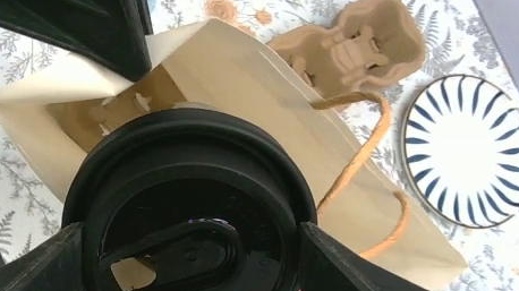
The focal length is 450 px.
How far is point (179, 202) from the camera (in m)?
0.138
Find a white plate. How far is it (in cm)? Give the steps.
Position in the image: (467, 145)
Edge pixels: (468, 75), (468, 225)
Size in the image = 225 − 75 = 150 px
Actual size ≈ 20.1 cm
Depth = focal length × actual size / size in the image = 450 × 20.1 / 150 = 60.3 cm
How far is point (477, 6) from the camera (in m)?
0.648
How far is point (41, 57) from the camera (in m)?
0.484
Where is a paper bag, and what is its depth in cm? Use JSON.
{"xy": [69, 91], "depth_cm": 20.2}
